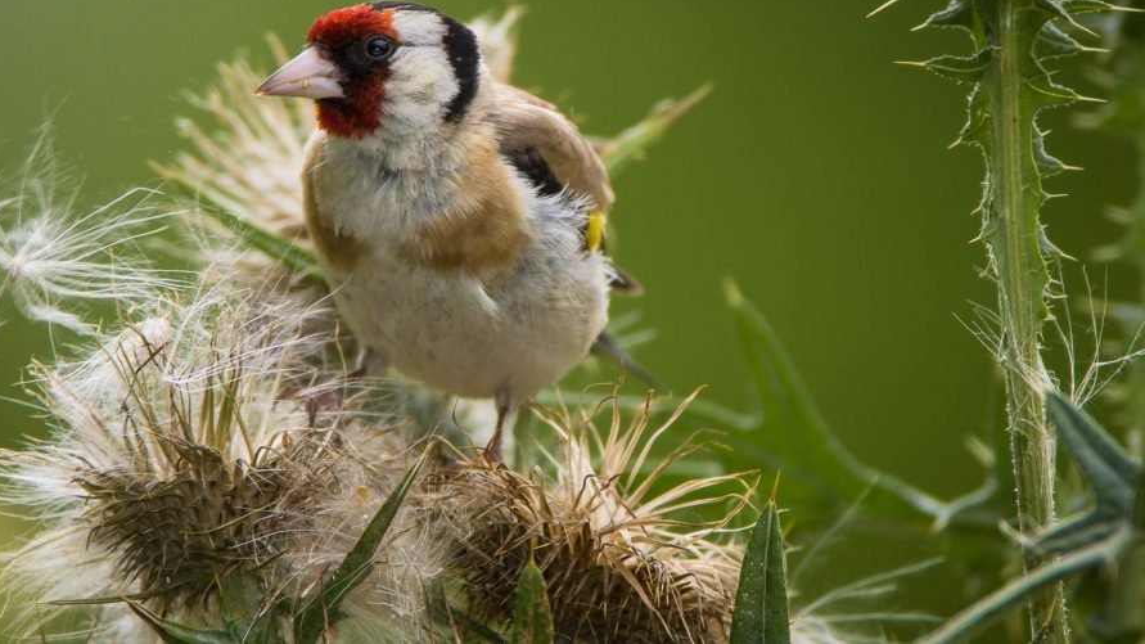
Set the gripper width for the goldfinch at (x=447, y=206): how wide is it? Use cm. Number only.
4.1
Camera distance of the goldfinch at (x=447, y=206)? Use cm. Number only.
27.9
